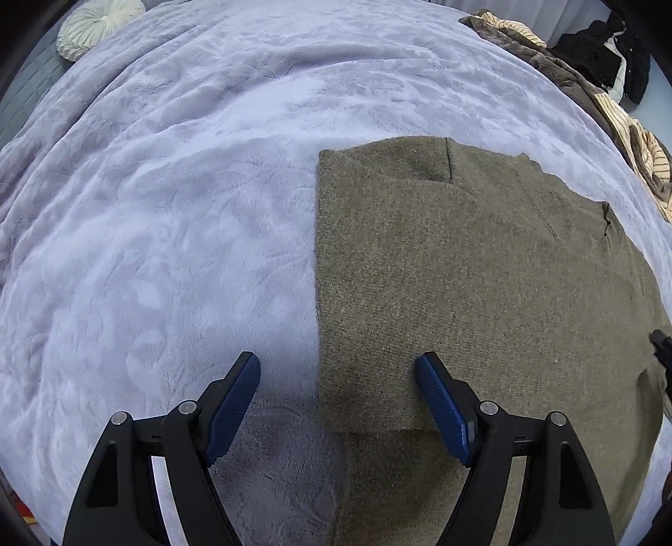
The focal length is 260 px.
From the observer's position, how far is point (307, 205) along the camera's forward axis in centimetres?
16.1

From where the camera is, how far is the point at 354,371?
12.1 centimetres

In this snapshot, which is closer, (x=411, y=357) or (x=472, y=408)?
(x=472, y=408)

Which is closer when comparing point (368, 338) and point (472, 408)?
point (472, 408)

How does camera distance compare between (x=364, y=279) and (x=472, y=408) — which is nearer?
(x=472, y=408)

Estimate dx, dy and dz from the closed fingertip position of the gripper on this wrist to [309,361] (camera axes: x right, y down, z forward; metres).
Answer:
(-0.015, 0.004, 0.003)

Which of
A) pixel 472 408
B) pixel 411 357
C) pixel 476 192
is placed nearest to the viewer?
pixel 472 408

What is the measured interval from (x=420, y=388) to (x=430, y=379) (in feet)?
0.042

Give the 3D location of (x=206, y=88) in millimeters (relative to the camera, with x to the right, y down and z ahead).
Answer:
(-154, -231, 206)

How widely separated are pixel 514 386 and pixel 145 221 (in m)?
0.276

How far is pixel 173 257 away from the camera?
0.150m

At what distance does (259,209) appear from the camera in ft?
0.526

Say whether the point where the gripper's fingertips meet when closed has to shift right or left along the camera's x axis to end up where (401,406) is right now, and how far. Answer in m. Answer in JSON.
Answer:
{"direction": "right", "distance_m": 0.031}

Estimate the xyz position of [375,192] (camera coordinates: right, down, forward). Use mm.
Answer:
(22, -57, 148)

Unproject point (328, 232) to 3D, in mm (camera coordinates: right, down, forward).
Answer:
(-6, -31, 142)

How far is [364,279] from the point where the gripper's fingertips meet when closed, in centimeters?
4.2

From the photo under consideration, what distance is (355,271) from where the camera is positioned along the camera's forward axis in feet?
0.444

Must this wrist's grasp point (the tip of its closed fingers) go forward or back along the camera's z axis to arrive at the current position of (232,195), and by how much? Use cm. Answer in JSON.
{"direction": "forward", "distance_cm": 3.3}

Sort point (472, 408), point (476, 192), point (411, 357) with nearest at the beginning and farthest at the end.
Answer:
point (472, 408), point (411, 357), point (476, 192)

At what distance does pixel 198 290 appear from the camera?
14.4 centimetres

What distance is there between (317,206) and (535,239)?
15.5cm

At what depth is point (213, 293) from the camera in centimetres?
14.4

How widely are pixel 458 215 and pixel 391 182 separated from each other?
0.047 meters

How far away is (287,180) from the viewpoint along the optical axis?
166mm

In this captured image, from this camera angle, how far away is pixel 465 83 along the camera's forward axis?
21.1cm

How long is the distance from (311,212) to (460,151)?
12.2cm

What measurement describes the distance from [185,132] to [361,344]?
245 mm
